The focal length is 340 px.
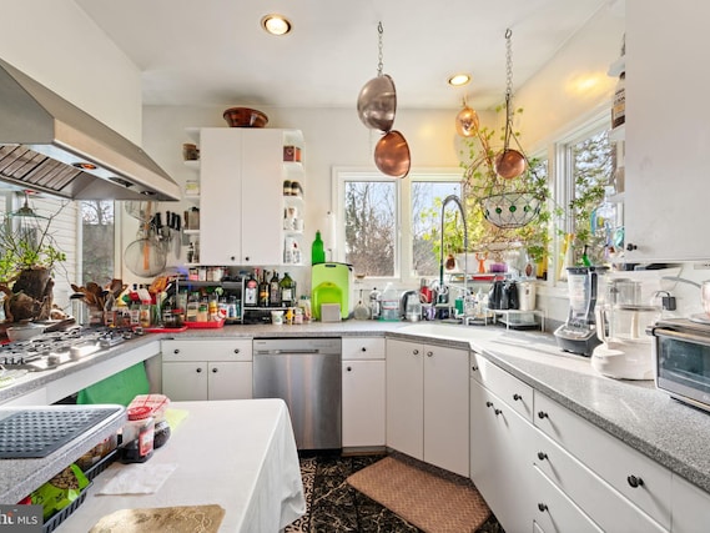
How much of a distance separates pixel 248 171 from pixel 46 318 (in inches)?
62.9

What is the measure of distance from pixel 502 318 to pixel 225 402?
2.05 metres

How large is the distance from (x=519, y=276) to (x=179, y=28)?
2.80 m

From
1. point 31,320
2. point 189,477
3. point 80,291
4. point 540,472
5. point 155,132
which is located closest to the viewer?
point 189,477

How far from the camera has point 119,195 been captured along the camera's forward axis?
6.39 ft

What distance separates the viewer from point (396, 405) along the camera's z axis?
2383 mm

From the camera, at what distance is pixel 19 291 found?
74.4 inches

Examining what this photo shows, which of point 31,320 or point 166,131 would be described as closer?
point 31,320

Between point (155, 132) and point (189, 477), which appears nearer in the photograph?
point (189, 477)

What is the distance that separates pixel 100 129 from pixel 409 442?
2.48m

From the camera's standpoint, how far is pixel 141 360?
219 cm

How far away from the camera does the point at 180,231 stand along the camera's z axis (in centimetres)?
301

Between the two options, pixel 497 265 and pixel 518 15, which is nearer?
pixel 518 15

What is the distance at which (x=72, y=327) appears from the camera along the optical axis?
2.11 m

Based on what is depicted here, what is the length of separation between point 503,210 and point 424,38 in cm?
129

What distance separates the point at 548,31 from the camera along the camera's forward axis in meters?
2.08

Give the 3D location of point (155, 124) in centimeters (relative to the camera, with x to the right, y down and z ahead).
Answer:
(-175, -125, 303)

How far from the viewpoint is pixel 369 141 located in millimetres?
3091

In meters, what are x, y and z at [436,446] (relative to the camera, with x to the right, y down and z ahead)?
(0.51, 1.13, 2.17)

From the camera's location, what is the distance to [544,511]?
51.0 inches

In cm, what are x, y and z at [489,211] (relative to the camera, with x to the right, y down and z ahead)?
(105, -43, 268)

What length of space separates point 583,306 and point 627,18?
1234 mm

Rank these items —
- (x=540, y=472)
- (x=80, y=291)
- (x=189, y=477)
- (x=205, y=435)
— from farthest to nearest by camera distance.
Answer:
(x=80, y=291) → (x=540, y=472) → (x=205, y=435) → (x=189, y=477)
